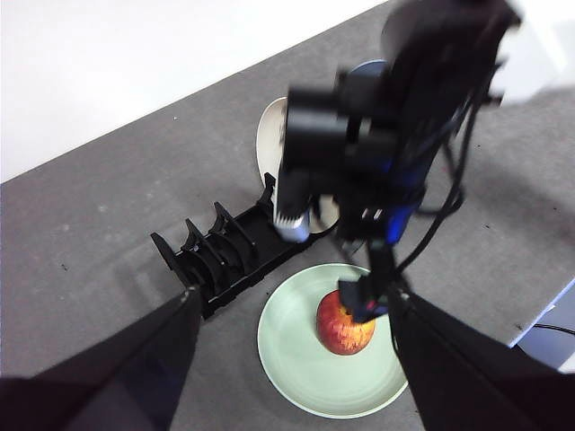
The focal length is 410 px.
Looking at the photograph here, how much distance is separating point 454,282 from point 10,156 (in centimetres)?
80.5

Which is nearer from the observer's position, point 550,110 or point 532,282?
point 532,282

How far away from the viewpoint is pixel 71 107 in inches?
30.71

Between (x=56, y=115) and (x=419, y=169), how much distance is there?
0.734 meters

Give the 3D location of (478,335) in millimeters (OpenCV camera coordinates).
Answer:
(43, 28, 95)

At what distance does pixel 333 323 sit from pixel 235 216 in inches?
11.06

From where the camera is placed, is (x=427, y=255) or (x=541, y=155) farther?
(x=541, y=155)

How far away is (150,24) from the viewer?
0.775 meters

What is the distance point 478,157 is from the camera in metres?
0.709

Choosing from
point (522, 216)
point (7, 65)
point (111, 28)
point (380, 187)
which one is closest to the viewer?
point (380, 187)

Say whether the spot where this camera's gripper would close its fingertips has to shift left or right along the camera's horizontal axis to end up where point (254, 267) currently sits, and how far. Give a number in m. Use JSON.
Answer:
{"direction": "left", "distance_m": 0.057}

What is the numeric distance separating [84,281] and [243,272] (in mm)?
246

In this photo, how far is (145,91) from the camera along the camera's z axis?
851 mm

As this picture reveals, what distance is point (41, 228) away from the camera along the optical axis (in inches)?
27.43

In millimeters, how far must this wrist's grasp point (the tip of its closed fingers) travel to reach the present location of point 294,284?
435

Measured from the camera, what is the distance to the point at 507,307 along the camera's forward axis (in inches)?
21.03

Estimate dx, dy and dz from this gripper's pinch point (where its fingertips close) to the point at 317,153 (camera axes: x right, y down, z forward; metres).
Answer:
(0.016, -0.072, 0.155)

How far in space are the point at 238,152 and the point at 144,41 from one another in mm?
280

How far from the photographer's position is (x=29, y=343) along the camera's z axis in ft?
1.846

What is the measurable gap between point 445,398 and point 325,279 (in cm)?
47.9

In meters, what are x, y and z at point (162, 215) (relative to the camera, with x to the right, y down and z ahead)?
(-0.225, -0.002, 0.694)

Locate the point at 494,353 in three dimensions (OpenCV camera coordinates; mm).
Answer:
(42, 29, 86)

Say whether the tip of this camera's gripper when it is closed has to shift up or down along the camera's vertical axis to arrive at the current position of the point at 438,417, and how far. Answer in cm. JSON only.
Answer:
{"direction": "down", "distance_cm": 2.1}

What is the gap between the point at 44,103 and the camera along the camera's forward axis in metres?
0.747

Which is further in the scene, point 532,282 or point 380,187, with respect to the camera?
point 532,282

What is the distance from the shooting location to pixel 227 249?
0.610 meters

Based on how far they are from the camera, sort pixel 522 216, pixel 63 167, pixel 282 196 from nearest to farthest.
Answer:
pixel 282 196
pixel 522 216
pixel 63 167
